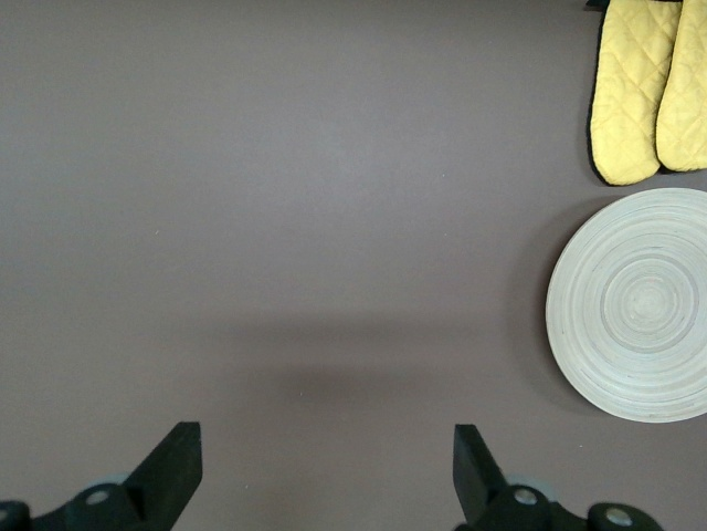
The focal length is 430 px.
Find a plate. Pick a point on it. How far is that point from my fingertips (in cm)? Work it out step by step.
Where the fingertips would meet: at (330, 432), depth ≈ 16.4 cm
Plate: at (626, 293), depth ≈ 54.8 cm
Ahead = object depth - fingertip depth = 54.8 - 16.4 = 38.4 cm
Right of the fingertips ≈ 35.8 cm
Down from the fingertips ≈ -3.2 cm
Distance = √(ahead² + right² + down²) = √(38.4² + 35.8² + (-3.2)²) = 52.6 cm
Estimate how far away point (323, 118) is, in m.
0.534
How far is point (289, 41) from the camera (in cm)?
52.6
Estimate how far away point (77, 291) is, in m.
0.552
